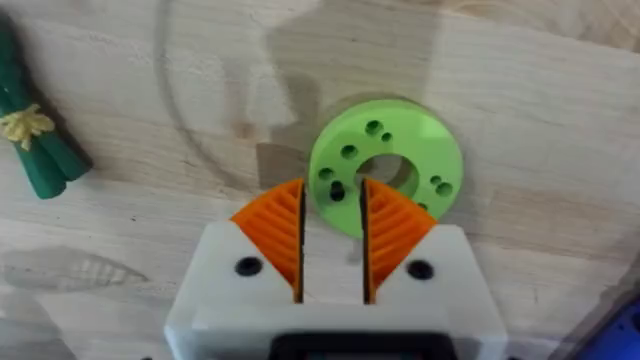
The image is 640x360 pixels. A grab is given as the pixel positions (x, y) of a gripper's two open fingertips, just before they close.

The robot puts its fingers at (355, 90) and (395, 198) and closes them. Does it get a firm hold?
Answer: Yes

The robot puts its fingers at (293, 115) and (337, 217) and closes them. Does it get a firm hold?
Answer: No

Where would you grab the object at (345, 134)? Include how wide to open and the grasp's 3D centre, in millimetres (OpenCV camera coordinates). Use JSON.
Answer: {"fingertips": [[341, 97], [411, 201]], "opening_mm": 83, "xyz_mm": [32, -13, 219]}

